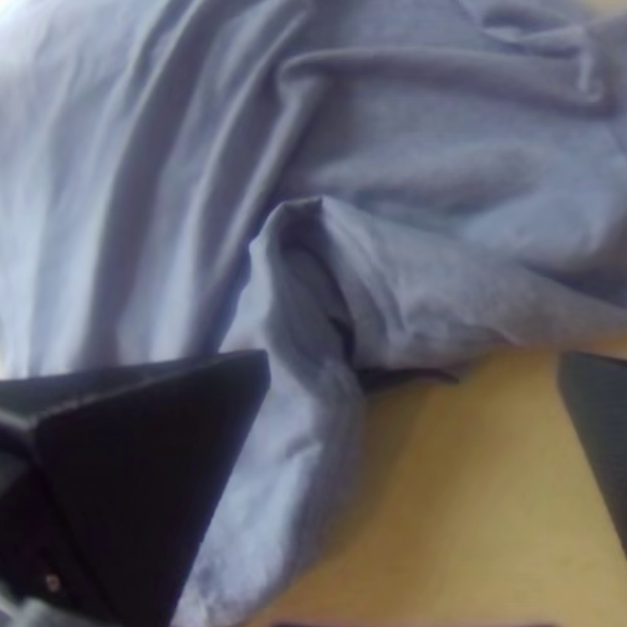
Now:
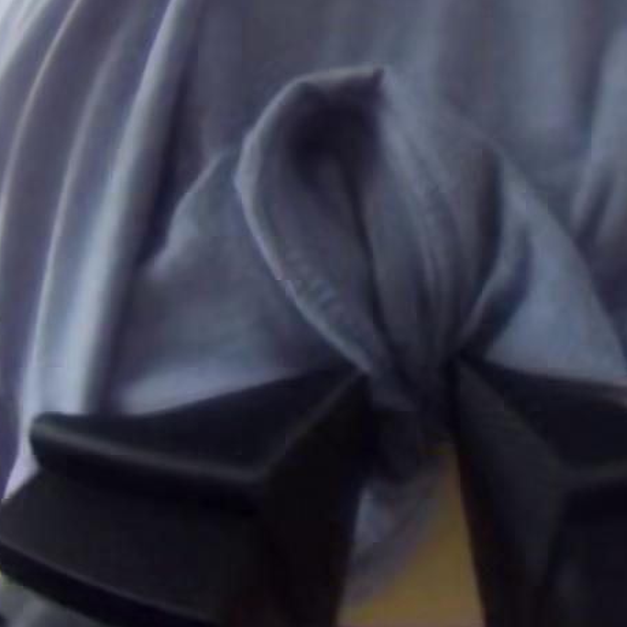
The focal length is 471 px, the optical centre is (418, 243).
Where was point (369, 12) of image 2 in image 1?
[322, 79]
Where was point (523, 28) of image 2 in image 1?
[402, 73]
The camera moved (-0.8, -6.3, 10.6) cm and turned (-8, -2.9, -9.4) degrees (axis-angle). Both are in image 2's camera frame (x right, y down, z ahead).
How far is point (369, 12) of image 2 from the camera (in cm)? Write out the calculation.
Match in image 1: (322, 79)
Lens distortion: too large to triangulate
Estimated depth ≈ 12.3 cm
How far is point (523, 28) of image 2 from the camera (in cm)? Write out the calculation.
Match in image 1: (402, 73)
Lens distortion: too large to triangulate
Estimated depth ≈ 11.9 cm
